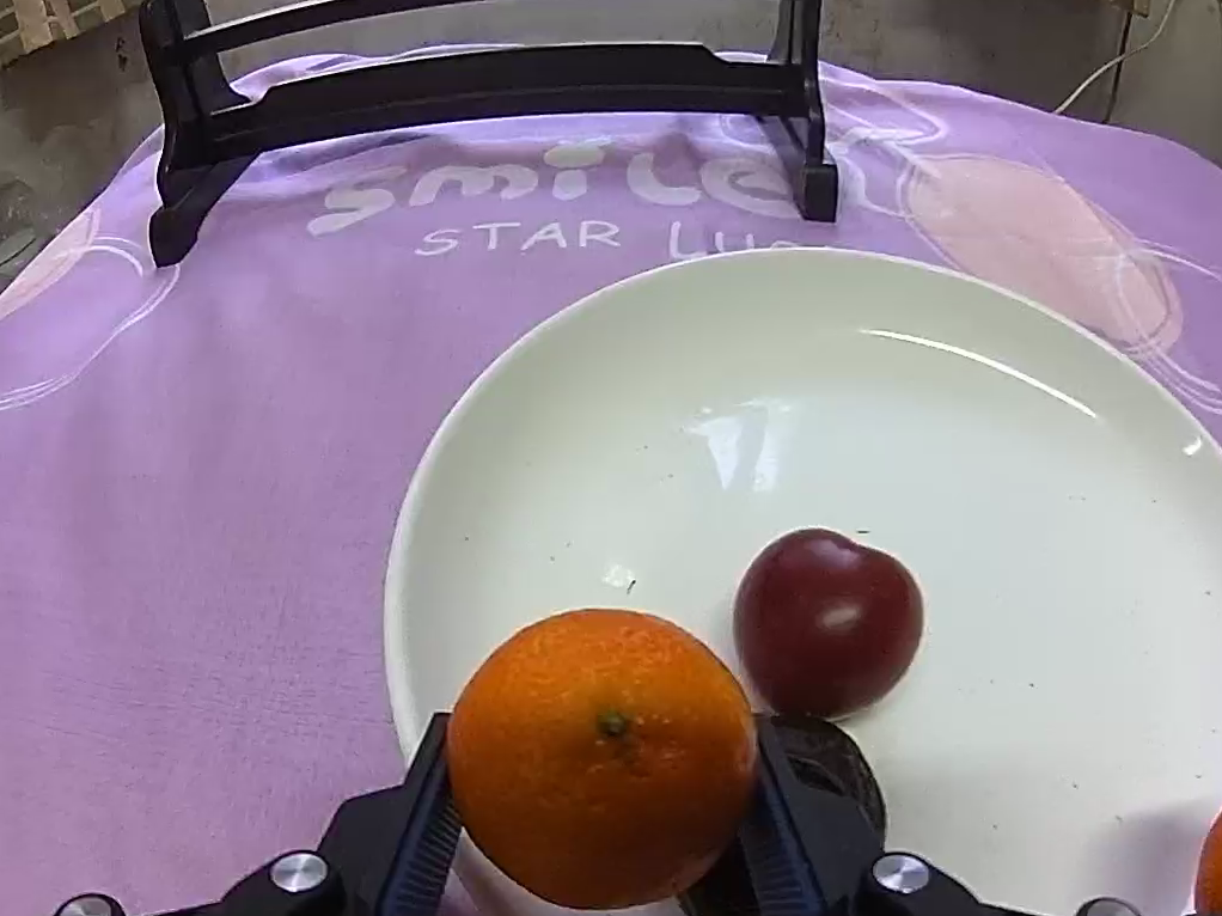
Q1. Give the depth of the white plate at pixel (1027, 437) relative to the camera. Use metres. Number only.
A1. 0.214

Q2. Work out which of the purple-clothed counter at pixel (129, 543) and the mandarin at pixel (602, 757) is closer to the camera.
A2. mandarin

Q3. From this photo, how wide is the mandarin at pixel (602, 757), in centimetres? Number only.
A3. 4.2

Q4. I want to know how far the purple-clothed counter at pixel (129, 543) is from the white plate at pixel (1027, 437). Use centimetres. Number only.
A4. 29.7

